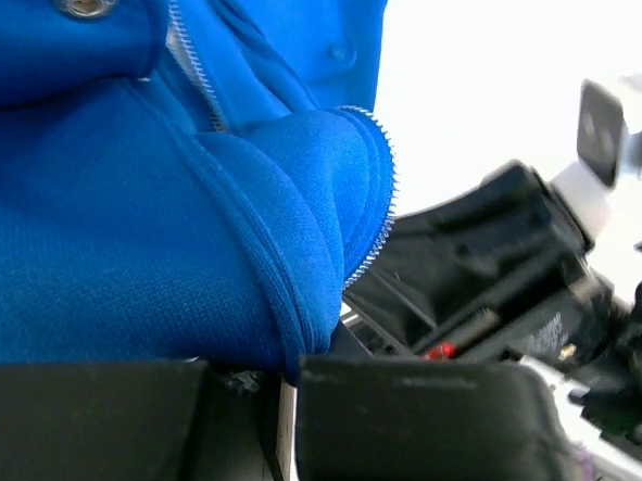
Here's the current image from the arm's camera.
Input: Guess how far the spot at column 312, row 273 is from the lens.
A. 20.9 cm
B. 9.6 cm
Output: B. 9.6 cm
Input: I'd like the distance from the camera to the spot at column 507, row 232.
A. 19.2 cm
B. 13.7 cm
Output: A. 19.2 cm
Input: Can you measure the spot at column 55, row 8 to the spot at column 603, row 137?
A. 20.7 cm
B. 11.7 cm
Output: A. 20.7 cm
Input: which of the spot at column 628, row 366 and the spot at column 118, row 219 does the camera see from farther away
A. the spot at column 118, row 219
B. the spot at column 628, row 366
Output: B. the spot at column 628, row 366
Input: Which of the spot at column 55, row 8 and the spot at column 602, row 91 is at the greater distance from the camera?
A. the spot at column 55, row 8
B. the spot at column 602, row 91
Output: B. the spot at column 602, row 91
Input: Now find how far the spot at column 507, row 232 is from the spot at column 312, row 273.
A. 12.9 cm
B. 7.7 cm
Output: A. 12.9 cm
Input: How far back from the lens is the spot at column 603, row 137?
A. 18.7 cm
B. 28.9 cm
Output: A. 18.7 cm
